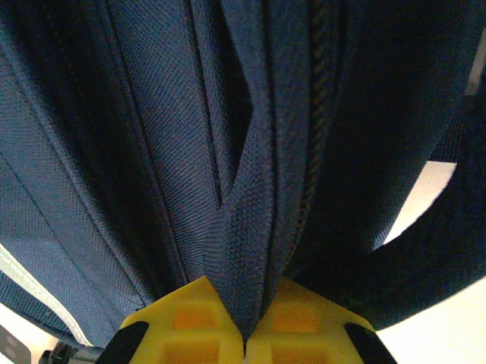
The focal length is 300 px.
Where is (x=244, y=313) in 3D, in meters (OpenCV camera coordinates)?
(0.001, 0.030, 0.068)

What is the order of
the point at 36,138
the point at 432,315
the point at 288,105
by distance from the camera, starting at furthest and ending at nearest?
the point at 432,315, the point at 36,138, the point at 288,105

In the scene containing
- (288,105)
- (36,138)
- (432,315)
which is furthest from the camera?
(432,315)

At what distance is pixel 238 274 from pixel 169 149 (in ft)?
0.146

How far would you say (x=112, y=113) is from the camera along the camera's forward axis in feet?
0.300

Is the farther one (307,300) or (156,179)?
(156,179)

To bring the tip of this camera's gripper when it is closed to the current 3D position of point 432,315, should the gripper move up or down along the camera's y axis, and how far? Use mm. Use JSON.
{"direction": "down", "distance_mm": 38}

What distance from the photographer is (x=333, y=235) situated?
0.108m

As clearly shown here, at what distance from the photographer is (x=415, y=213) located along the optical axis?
0.459ft

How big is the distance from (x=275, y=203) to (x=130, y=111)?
0.181 feet

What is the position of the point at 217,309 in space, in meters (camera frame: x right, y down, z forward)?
(-0.005, 0.030, 0.069)

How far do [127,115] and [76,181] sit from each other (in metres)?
0.026

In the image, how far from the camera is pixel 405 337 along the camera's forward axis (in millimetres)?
174

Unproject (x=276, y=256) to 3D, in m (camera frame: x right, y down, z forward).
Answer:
(0.008, 0.017, 0.067)

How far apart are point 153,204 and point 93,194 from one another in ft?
0.067

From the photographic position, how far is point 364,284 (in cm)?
8.8

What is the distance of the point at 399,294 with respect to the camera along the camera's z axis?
84mm

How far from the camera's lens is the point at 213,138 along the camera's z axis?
8.0 centimetres

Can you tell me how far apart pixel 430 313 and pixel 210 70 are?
0.171 m

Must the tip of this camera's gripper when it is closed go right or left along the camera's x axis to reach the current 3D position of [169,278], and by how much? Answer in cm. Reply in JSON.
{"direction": "left", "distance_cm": 3.1}

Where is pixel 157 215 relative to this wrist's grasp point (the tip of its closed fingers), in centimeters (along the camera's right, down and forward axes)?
(-3.2, -2.1, 1.5)

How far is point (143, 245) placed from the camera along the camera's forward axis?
113 mm

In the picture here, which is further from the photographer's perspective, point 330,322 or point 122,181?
point 122,181

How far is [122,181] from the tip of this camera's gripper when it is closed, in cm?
5.5

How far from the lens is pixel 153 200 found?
0.347ft

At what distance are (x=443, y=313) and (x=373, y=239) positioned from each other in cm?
8.8
